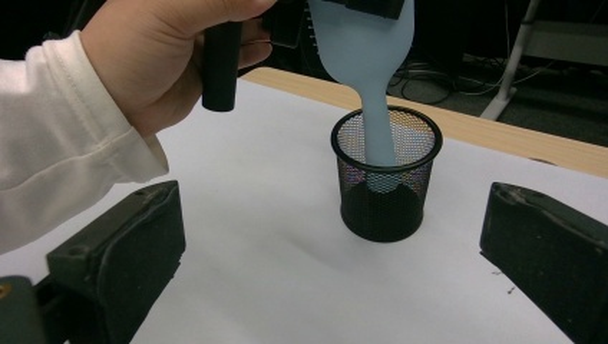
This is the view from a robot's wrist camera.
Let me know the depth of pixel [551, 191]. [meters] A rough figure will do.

0.31

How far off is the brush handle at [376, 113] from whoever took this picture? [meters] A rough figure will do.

0.25

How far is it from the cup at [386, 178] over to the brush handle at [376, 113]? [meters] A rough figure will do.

0.05

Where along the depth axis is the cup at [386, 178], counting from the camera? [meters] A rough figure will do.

0.24

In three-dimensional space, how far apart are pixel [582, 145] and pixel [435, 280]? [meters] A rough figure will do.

0.30

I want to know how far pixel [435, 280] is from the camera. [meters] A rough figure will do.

0.26

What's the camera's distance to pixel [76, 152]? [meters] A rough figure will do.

0.17

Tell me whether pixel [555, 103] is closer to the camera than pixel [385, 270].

No.

